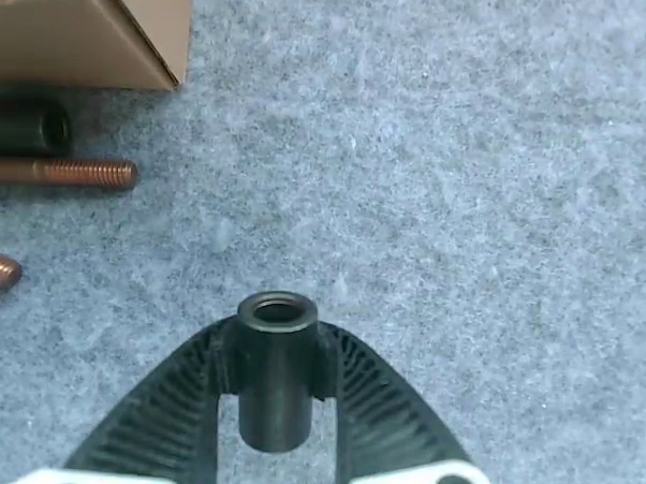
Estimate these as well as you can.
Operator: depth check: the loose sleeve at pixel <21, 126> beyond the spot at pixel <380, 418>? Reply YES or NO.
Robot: YES
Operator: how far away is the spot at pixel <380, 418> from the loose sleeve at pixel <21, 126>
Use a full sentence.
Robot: distance from the loose sleeve at pixel <21, 126> to the spot at pixel <380, 418> is roughly 5.6 in
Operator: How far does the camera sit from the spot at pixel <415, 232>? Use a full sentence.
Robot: Measured from the camera, the spot at pixel <415, 232> is 6.5 in away.
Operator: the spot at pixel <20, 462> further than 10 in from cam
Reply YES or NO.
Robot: NO
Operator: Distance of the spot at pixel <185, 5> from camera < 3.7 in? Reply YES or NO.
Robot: NO
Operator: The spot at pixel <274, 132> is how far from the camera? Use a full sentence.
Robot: The distance from the camera to the spot at pixel <274, 132> is 6.7 in.
